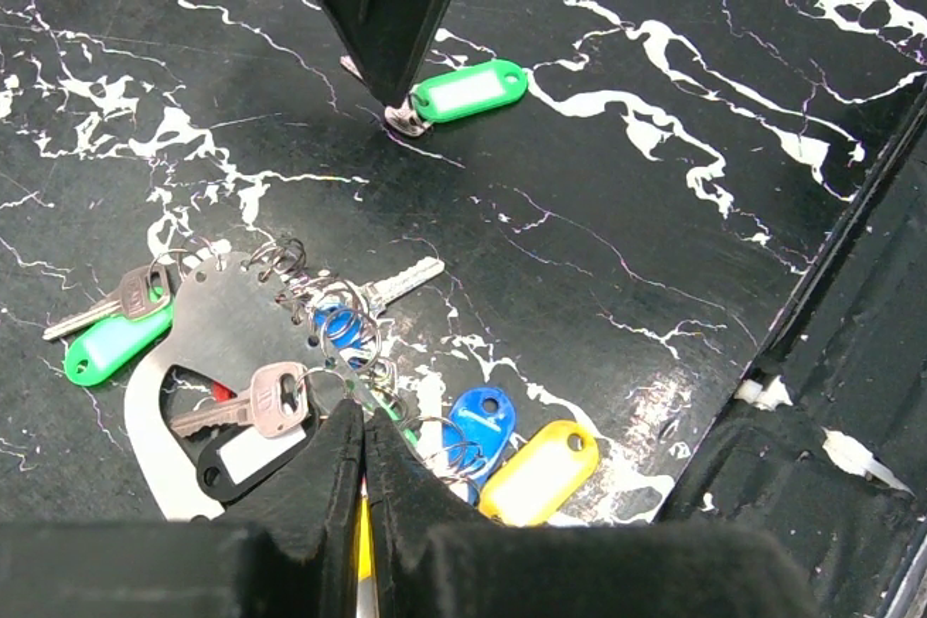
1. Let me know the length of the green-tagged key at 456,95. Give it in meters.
approx. 0.050 meters
